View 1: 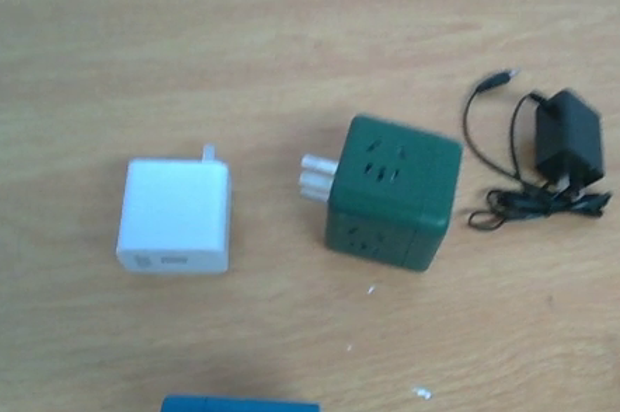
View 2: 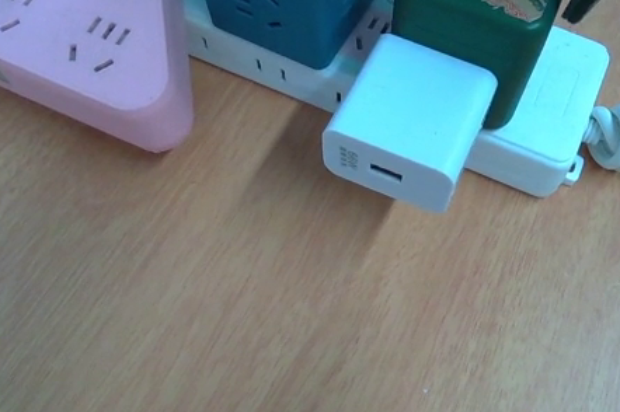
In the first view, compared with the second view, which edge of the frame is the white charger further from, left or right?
right
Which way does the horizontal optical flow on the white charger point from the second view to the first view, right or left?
left
